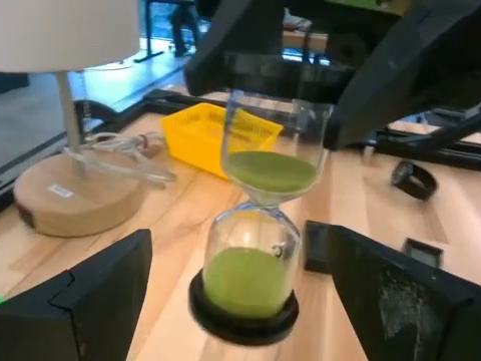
The arm's lateral step to align the jaws with the lamp shade at pixel (14, 35) is 15.7 cm left.
The sideways and vertical offset from the gripper's axis to the hourglass at pixel (244, 304) is 0.0 cm right and 2.2 cm down.
The image puts the hourglass at pixel (244, 304) at a depth of 11.2 cm.
In the wrist camera image, the vertical offset of the lamp shade at pixel (14, 35) from the gripper's pointing line is 7.7 cm up.
Along the gripper's pointing direction, the lamp shade at pixel (14, 35) lies ahead of the fingertips by 16.1 cm.
